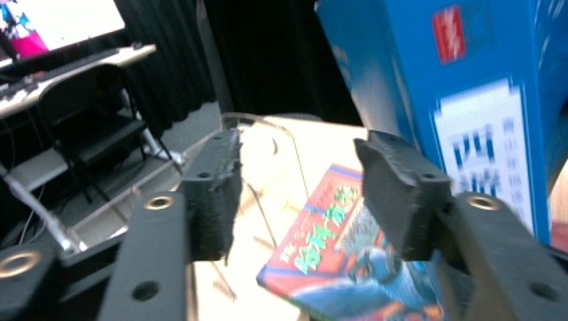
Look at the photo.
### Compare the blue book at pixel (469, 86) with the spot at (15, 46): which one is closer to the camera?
blue book at pixel (469, 86)

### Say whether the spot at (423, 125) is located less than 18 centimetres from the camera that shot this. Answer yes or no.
yes

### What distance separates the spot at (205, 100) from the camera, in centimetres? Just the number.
268.8

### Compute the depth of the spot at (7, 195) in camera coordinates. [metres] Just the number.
1.616

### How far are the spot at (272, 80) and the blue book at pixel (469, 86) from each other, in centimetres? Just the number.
149.8

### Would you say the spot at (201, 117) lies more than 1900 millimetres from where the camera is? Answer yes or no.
yes

